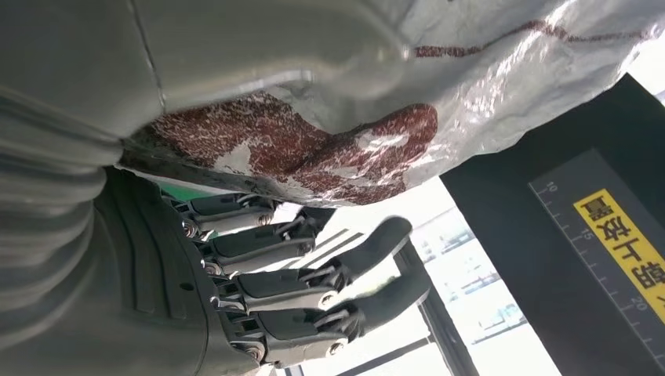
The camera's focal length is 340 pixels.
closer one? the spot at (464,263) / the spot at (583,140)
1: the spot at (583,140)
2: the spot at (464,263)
1
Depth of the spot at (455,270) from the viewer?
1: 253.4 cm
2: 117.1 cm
1
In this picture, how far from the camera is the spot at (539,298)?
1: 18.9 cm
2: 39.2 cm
1
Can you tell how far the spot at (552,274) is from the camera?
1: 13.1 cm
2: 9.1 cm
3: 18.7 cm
3
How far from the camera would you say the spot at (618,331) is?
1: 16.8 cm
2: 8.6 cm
1
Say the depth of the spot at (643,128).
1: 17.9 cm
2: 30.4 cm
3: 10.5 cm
1
